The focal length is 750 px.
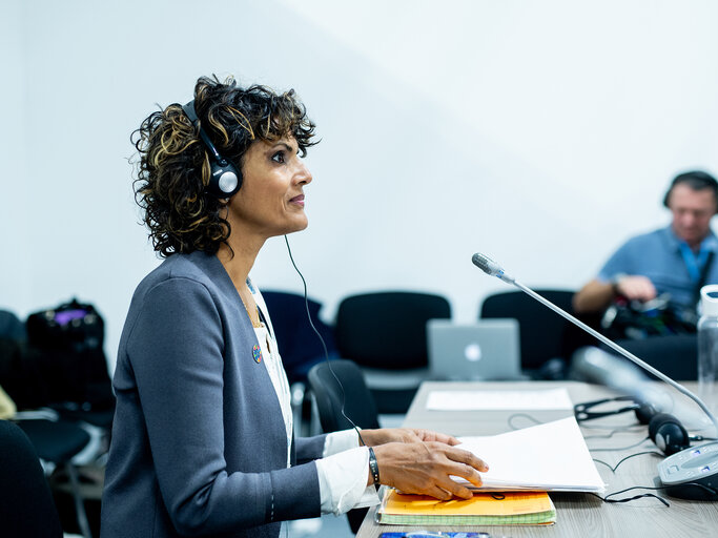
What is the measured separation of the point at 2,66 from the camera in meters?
4.16

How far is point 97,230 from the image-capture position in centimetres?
429

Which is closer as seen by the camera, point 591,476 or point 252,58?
point 591,476

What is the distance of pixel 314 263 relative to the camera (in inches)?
165

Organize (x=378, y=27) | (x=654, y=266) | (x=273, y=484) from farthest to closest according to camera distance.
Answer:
1. (x=378, y=27)
2. (x=654, y=266)
3. (x=273, y=484)

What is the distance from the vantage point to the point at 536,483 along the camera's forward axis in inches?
44.9

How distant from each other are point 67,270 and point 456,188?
89.4 inches

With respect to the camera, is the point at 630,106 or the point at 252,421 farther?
the point at 630,106

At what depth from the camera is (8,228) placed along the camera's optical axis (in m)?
4.20

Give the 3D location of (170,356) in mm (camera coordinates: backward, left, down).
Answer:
(-1054, 264, 123)

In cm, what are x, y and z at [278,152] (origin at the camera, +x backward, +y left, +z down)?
(-131, 14, -20)

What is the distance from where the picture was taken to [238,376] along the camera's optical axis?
3.78 feet

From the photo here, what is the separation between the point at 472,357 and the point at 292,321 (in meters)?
1.44

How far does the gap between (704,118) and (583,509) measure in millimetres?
3293

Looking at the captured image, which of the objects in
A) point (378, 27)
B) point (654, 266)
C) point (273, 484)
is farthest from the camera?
point (378, 27)

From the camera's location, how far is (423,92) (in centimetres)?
409

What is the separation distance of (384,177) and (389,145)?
17cm

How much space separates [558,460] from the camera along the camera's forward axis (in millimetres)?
1256

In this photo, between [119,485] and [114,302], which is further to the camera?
[114,302]

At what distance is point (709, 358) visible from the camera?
6.01ft

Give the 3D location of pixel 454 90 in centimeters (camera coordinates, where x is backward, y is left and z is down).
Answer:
(-408, -52, -97)

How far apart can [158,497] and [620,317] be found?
91.9 inches

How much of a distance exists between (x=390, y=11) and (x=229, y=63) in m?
0.93
